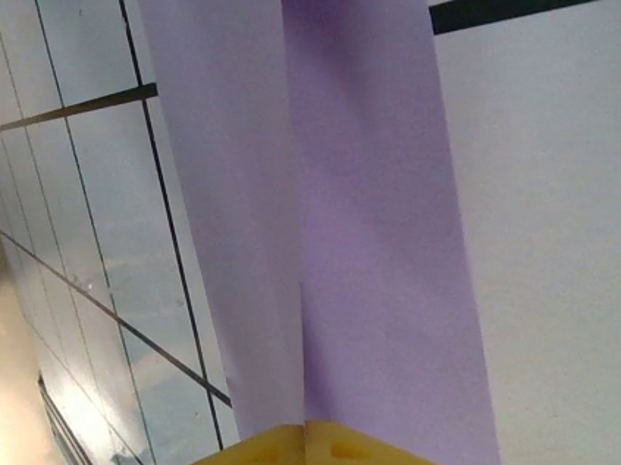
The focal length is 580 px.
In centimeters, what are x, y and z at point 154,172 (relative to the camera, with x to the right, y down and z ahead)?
(-5.0, -1.9, 18.4)

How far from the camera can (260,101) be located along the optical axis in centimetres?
12.2

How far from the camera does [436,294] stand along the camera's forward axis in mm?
94

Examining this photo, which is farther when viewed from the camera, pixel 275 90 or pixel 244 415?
pixel 244 415

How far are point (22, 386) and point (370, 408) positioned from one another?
2.340 feet

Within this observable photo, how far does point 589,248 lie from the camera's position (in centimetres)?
7.2

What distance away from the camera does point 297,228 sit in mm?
123

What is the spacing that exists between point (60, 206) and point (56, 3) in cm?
12.7

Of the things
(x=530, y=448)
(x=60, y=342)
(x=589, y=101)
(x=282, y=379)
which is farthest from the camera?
(x=60, y=342)

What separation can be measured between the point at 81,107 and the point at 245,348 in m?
0.13

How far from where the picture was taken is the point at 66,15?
0.21 meters

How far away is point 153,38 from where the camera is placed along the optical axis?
15.6cm

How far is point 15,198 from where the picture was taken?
0.44 m

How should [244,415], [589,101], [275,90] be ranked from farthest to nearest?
[244,415]
[275,90]
[589,101]

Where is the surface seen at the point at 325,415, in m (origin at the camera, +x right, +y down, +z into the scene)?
(0.003, 0.043, 0.136)

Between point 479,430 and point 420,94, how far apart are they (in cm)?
5.5

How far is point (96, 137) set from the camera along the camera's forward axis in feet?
0.74

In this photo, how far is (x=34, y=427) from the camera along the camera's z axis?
72.0cm

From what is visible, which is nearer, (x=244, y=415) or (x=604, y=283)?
(x=604, y=283)

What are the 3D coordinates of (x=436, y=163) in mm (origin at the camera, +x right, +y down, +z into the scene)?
(19, -10, 87)

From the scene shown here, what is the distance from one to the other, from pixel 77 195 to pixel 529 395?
9.69 inches

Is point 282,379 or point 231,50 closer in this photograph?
point 231,50
